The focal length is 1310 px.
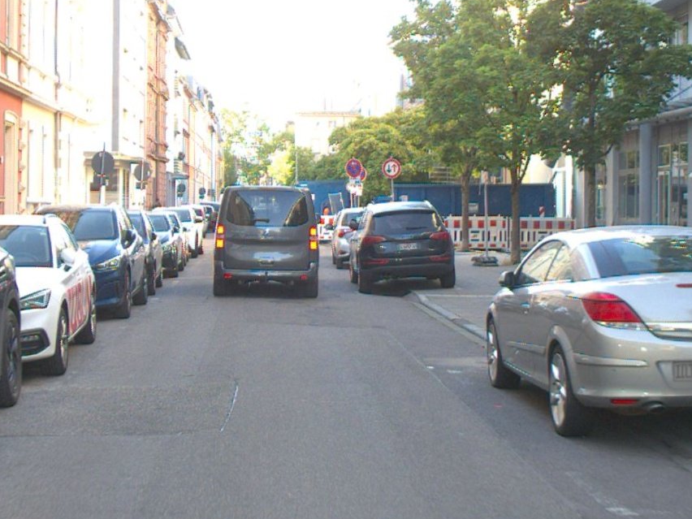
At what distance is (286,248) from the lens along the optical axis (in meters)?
22.1

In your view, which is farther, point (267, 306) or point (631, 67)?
point (631, 67)

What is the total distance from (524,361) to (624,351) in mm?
3750

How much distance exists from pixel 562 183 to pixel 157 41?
34.6m

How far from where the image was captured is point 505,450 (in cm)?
862

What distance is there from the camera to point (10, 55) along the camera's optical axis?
106 ft

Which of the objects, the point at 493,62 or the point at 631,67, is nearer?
the point at 631,67

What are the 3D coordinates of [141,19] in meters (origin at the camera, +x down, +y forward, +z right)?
(-12.39, 70.24, -11.08)

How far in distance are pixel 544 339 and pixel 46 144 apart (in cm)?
3087

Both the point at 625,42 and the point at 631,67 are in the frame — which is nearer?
the point at 625,42

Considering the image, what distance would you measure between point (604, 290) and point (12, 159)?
26.9 m

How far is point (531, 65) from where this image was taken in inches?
1064

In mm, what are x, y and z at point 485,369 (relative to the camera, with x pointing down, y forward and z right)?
(1033, 13080, 1374)

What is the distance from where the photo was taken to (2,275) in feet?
32.1

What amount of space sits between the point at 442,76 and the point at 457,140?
2.76 m

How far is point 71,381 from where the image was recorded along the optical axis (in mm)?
11946

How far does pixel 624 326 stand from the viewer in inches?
343

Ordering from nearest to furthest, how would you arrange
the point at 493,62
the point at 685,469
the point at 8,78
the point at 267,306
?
the point at 685,469 → the point at 267,306 → the point at 8,78 → the point at 493,62

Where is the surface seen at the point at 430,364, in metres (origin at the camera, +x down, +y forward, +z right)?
(1.01, 13.45, 0.86)

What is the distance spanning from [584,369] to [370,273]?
16.1m

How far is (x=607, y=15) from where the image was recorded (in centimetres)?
2348

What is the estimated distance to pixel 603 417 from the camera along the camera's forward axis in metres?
9.21

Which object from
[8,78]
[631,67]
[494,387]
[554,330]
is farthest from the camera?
[8,78]
